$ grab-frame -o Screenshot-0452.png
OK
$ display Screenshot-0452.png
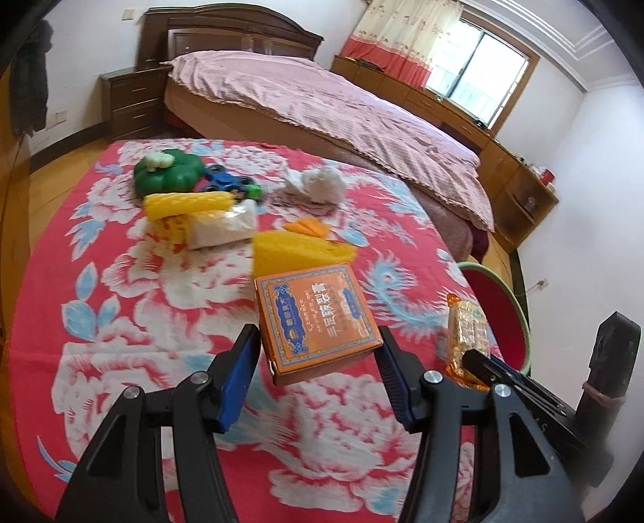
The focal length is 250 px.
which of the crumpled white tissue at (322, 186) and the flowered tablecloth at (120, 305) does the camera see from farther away crumpled white tissue
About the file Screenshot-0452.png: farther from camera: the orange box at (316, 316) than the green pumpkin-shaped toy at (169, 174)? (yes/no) no
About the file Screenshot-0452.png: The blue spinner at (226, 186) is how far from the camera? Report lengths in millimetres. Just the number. 274
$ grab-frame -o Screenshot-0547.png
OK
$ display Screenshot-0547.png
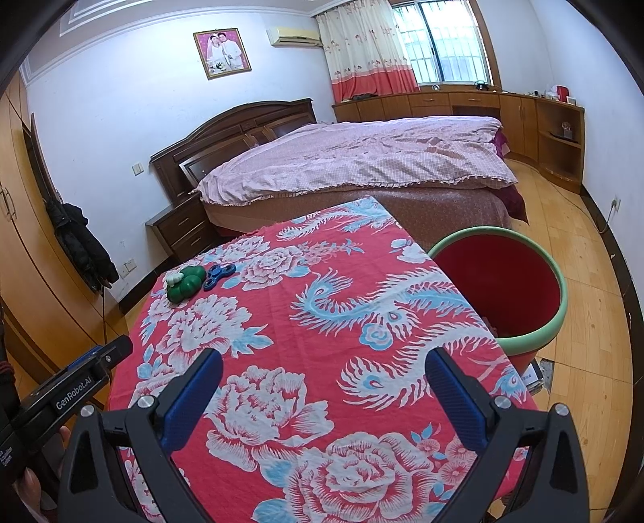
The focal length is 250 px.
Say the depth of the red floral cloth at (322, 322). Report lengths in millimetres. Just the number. 285
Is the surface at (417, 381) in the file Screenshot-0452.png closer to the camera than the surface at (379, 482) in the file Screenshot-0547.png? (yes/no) yes
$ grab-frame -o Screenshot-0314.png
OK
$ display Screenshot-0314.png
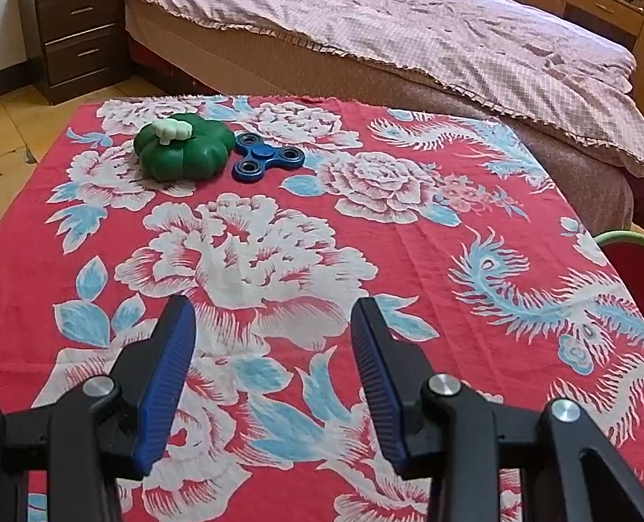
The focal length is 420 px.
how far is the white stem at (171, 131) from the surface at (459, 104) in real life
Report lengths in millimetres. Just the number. 708
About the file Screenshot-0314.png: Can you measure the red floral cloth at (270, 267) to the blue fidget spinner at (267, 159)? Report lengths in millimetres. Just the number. 127
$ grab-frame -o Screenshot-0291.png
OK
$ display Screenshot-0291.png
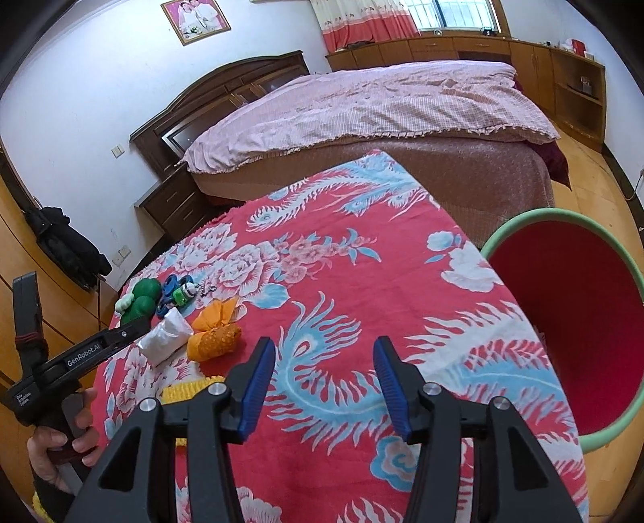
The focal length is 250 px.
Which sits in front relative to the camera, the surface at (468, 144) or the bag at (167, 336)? bag at (167, 336)
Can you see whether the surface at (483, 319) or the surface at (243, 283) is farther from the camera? surface at (243, 283)
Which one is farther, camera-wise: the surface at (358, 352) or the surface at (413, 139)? surface at (413, 139)
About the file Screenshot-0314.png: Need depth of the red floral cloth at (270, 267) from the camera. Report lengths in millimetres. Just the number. 302
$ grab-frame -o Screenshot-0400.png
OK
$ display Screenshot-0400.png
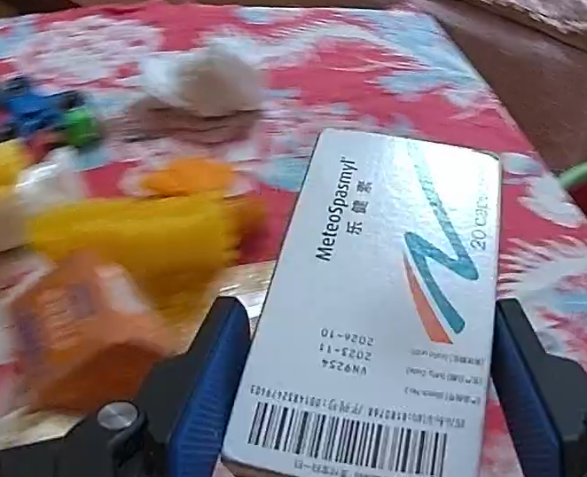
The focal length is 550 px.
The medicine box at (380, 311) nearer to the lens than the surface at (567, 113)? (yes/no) yes
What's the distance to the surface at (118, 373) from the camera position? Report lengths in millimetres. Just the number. 187
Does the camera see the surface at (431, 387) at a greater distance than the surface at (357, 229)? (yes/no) no
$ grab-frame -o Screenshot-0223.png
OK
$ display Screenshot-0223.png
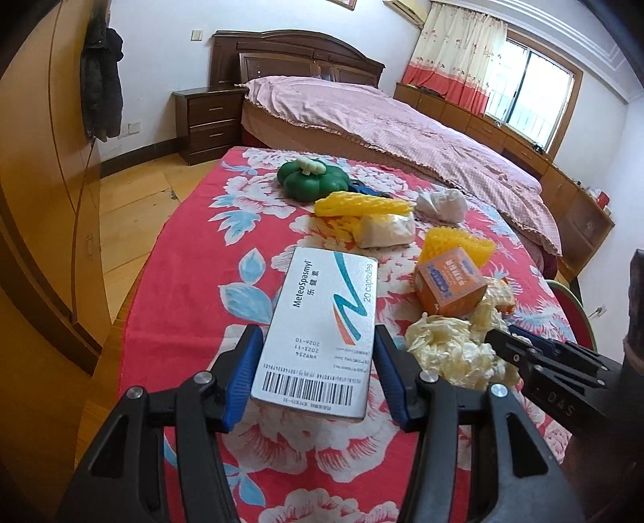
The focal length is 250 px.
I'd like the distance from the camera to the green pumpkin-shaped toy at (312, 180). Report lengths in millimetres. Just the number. 284
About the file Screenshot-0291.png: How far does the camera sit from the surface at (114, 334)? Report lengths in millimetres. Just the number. 155
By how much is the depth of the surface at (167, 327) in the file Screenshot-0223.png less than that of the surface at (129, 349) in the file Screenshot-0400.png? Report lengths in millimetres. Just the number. 31
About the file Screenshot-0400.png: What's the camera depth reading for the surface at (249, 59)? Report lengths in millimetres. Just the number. 312
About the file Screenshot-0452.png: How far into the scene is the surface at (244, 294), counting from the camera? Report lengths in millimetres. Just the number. 202
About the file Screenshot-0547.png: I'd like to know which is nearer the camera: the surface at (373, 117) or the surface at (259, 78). surface at (259, 78)
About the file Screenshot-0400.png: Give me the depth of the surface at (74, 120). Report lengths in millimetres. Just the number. 298
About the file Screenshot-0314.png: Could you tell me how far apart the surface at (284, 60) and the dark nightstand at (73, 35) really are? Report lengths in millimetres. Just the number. 982
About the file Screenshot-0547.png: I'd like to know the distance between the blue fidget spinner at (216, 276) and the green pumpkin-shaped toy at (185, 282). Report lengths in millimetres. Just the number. 61
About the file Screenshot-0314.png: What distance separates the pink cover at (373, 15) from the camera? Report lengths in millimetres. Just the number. 1013
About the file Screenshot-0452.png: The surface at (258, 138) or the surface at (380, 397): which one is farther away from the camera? surface at (258, 138)
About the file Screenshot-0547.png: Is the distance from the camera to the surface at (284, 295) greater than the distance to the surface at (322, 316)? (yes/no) yes
